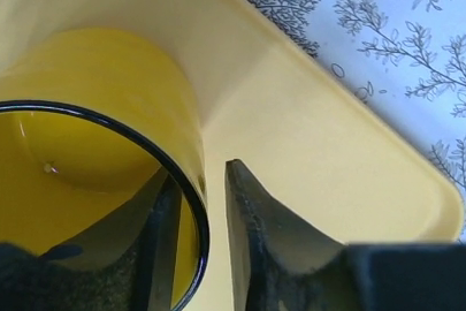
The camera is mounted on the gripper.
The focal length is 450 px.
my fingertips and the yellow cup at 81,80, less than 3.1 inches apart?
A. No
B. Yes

B.

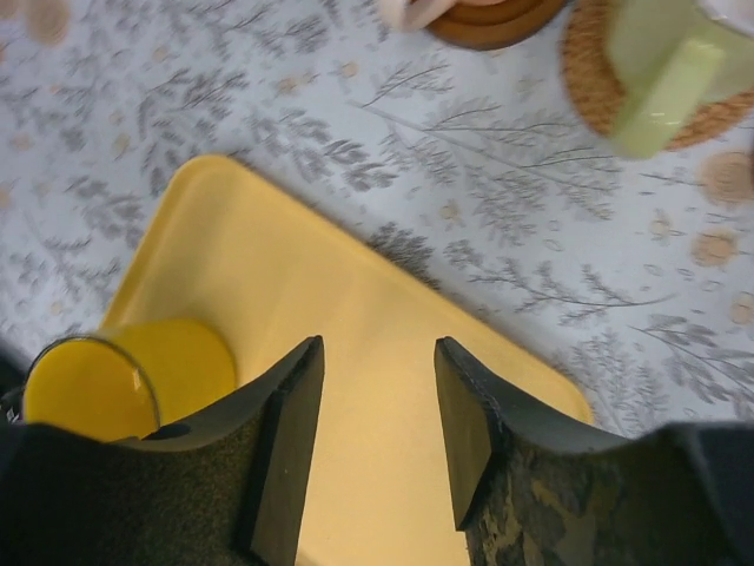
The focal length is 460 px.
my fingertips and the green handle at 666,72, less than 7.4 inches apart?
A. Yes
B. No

A.

